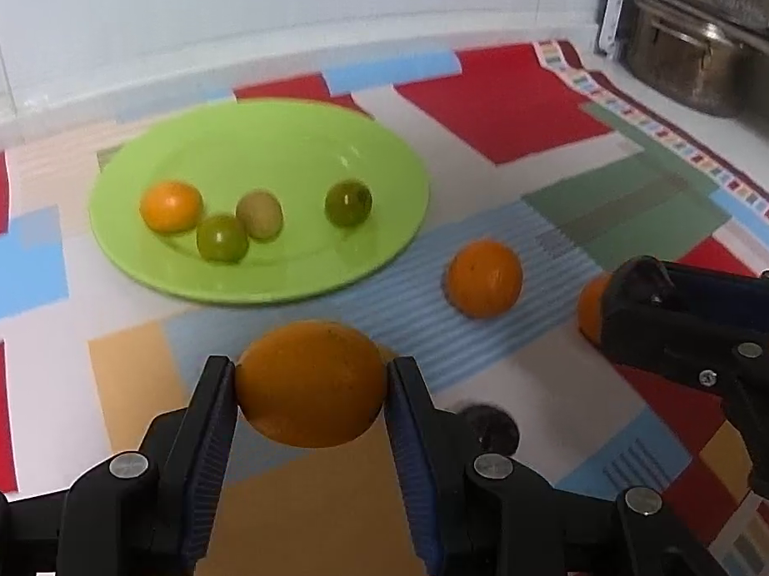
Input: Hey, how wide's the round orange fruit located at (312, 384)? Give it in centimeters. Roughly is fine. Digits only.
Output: 3
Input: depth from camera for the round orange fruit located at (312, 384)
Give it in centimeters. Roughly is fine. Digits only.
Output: 11
